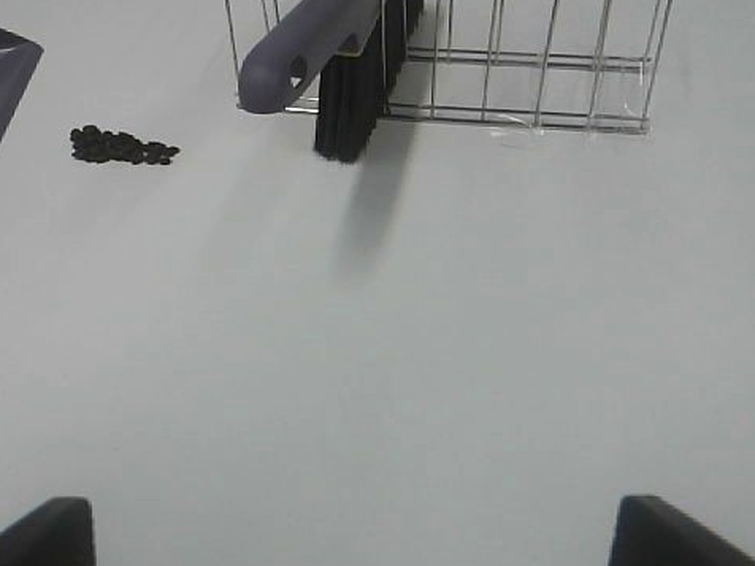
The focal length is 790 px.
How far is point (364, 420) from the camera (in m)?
0.411
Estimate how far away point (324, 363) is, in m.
0.437
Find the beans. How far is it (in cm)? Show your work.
Position in the image: (124, 148)
Opposite edges: (71, 143), (174, 147)
Size in the image = sqrt((174 - 71)^2 + (147 - 143)^2) = 103 px
Physical size: about 7.6 cm
Distance = focal length * physical size / size in the image = 790 * 7.6 / 103 = 58.3 cm
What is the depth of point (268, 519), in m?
0.378
